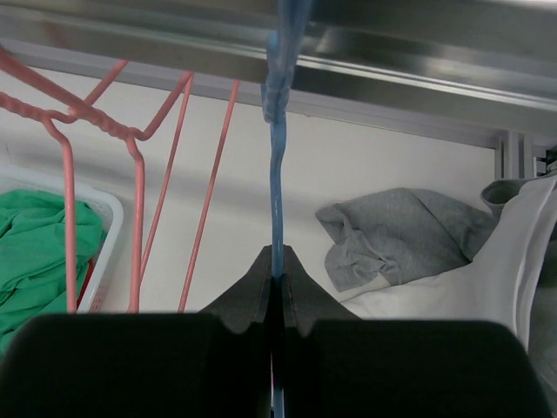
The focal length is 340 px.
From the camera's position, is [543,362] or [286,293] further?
[543,362]

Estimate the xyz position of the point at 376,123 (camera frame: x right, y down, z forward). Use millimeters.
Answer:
(175, -163, 612)

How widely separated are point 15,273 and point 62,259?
51 mm

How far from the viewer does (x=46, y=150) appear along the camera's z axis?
608 mm

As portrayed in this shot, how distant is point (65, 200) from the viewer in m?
0.447

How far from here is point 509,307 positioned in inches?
12.20

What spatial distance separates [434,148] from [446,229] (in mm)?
150

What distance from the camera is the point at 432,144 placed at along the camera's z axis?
59.5 cm

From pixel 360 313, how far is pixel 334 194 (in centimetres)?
19.5

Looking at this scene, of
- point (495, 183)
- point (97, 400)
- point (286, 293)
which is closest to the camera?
point (97, 400)

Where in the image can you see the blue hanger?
(278, 174)

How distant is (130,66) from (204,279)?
1.422 feet

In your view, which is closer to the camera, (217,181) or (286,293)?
(286,293)

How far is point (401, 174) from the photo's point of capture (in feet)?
1.901

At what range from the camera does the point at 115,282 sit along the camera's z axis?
0.538 meters

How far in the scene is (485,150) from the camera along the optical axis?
0.590 meters

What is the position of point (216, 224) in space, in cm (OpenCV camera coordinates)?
(-10.4, 1.8, 56.2)

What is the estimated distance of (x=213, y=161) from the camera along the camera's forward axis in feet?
1.950
